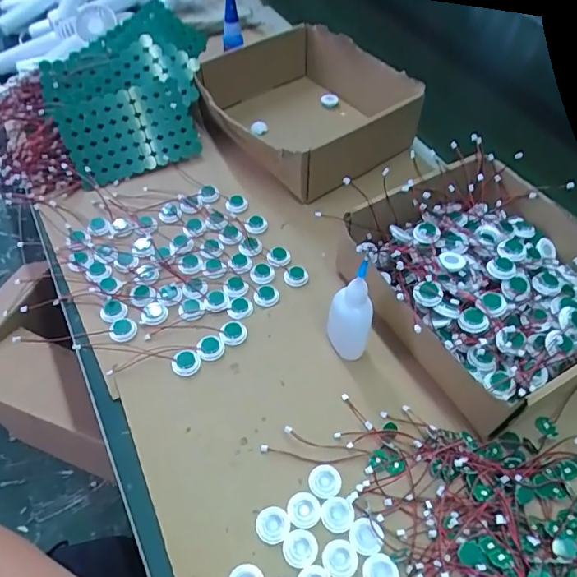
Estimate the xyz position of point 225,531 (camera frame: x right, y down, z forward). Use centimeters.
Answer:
(-4.3, 16.6, 34.0)

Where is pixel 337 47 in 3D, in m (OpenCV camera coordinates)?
(0.060, -0.297, 0.614)

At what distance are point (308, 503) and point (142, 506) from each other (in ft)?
0.380

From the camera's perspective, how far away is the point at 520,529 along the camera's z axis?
1.104 ft

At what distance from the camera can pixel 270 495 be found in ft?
1.163

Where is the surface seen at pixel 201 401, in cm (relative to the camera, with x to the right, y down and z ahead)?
(-6.9, 9.0, 39.5)

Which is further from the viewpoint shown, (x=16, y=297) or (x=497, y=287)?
(x=16, y=297)

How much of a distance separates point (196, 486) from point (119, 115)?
1.338 ft

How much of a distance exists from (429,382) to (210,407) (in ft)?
0.587

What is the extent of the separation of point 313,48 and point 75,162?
339 mm

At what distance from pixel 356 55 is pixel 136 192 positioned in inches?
12.24

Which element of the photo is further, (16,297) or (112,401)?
(16,297)

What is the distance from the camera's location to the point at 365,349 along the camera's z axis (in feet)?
1.375

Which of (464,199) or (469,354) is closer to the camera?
(469,354)

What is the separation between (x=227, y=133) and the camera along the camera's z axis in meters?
0.559

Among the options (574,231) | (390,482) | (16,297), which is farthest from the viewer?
(16,297)

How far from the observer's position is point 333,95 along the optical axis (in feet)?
2.121

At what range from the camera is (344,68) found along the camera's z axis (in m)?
0.619

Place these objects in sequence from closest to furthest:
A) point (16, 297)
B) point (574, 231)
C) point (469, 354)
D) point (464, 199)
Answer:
point (469, 354), point (574, 231), point (464, 199), point (16, 297)

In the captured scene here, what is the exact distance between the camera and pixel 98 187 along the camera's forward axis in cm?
53.6

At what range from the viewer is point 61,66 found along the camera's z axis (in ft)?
1.773

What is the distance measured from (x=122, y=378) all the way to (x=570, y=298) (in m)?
0.371

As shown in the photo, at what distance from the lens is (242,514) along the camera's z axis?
347 millimetres
